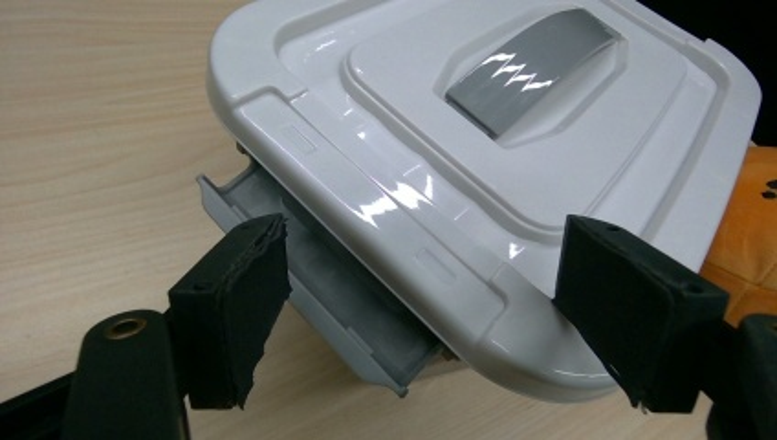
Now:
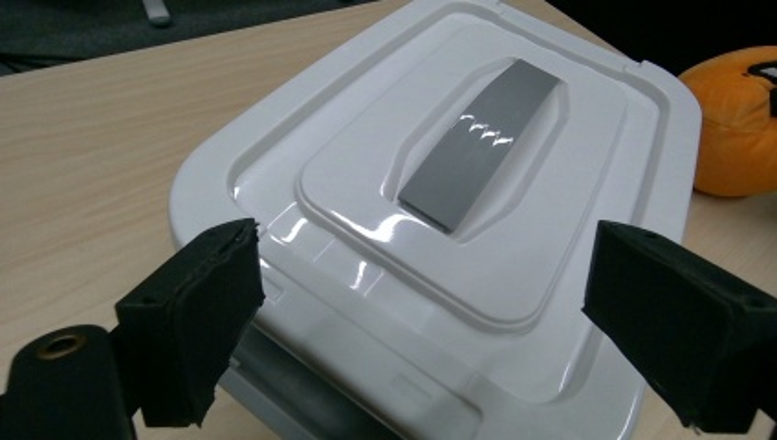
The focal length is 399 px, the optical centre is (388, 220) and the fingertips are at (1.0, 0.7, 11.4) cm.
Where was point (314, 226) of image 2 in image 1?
[356, 102]
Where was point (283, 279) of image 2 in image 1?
[320, 139]
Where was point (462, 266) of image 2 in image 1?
[505, 170]
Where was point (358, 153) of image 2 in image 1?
[411, 49]
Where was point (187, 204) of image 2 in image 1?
[231, 50]
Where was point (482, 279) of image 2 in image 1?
[524, 186]
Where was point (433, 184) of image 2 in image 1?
[482, 92]
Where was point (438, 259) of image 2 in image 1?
[481, 158]
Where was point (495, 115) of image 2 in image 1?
[548, 50]
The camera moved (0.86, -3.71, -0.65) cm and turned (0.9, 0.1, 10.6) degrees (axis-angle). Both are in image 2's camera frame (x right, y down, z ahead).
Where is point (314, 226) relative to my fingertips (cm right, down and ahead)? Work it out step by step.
Same point in image 1: (356, 102)
Lens distortion: small
Without the rotation = (356, 102) rotated by (-0.9, -0.1, -10.6) degrees = (335, 117)
Shift in y = 117 - 226 = -109 px
Pixels from centre = 117 - 220 = -103 px
Depth = (focal length * move down - pixels from centre * move ahead) / shift = (399 * (-3.71) - (-103) * (-0.65)) / (-109) = (-1480.29 - 66.95) / (-109) = -1547.24 / (-109) = 14.2 cm
Right of the camera = (x - centre x) * depth / focal length = (314 - 388) * 14.2 / 399 = -2.6 cm
Down from the camera = (y - centre y) * depth / focal length = (226 - 220) * 14.2 / 399 = 0.2 cm
Offset = (right, down, depth) - fingertips = (-2.6, 0.2, 14.2) - (1.0, 0.7, 11.4) = (-3.6, -0.5, 2.8) cm
Between the fingers? no
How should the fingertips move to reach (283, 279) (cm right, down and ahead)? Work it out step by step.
Same point in image 1: (320, 139)
Lens distortion: small
Without the rotation = (320, 139) rotated by (-0.9, -0.1, -10.6) degrees = (306, 159)
Shift in y = 159 - 279 = -120 px
Pixels from centre = 159 - 220 = -61 px
Depth = (focal length * move down - pixels from centre * move ahead) / shift = (399 * (-3.71) - (-61) * (-0.65)) / (-120) = (-1480.29 - 39.65) / (-120) = -1519.94 / (-120) = 12.7 cm
Right of the camera = (x - centre x) * depth / focal length = (283 - 388) * 12.7 / 399 = -3.3 cm
Down from the camera = (y - centre y) * depth / focal length = (279 - 220) * 12.7 / 399 = 1.9 cm
Offset = (right, down, depth) - fingertips = (-3.3, 1.9, 12.7) - (1.0, 0.7, 11.4) = (-4.3, 1.2, 1.3) cm
Between the fingers? maybe
